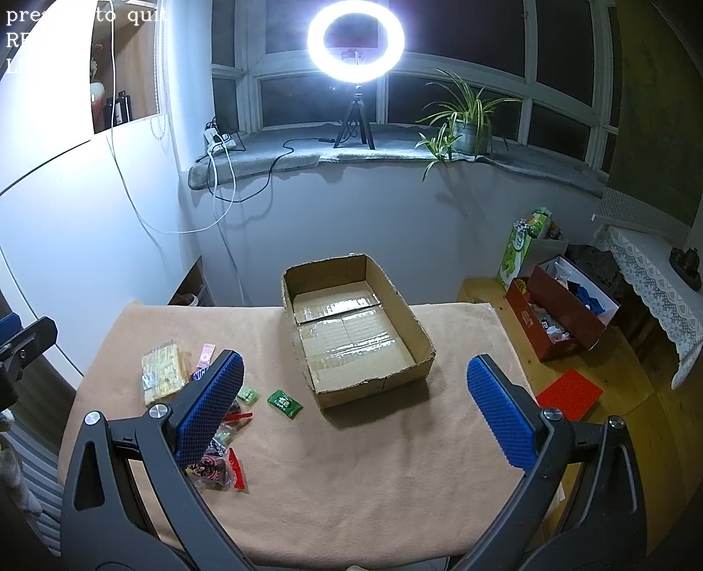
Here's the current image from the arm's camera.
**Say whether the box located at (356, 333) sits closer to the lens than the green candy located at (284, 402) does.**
No

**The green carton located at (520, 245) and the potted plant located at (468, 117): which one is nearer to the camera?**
The potted plant

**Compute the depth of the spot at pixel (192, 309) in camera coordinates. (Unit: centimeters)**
47.2 cm

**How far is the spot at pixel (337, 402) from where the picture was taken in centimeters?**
31.8 cm

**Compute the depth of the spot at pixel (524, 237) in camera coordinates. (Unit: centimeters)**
74.7 cm

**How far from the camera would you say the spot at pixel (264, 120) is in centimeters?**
125.6 cm

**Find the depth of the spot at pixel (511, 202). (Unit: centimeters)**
75.3 cm

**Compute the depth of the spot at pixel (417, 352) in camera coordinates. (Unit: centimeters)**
37.7 cm

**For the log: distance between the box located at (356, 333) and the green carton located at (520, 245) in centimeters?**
67.5 cm

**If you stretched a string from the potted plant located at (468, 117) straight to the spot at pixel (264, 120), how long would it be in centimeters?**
110.5 cm

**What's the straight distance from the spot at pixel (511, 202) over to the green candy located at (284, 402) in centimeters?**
84.9 cm

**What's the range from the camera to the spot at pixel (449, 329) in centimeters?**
43.9 cm

